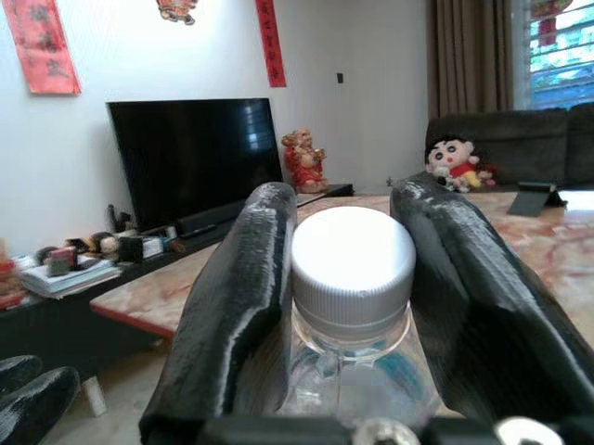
Where along the depth axis is the surface at (372, 322), counting from the camera? Give it in centimetres. 7.3
please estimate depth for the surface at (373, 363)
Give it in centimetres. 7.8
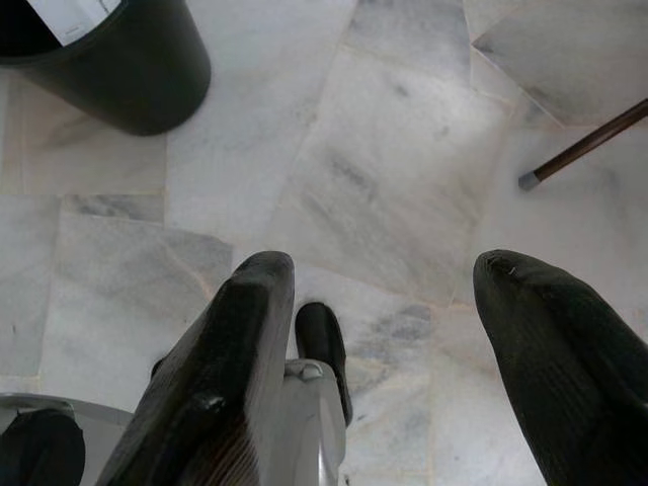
Where along the depth axis is the surface at (575, 168), counting from the camera? Give it in centimetres. 69.8
please estimate depth for the surface at (572, 83)
Give it in centimetres. 71.3
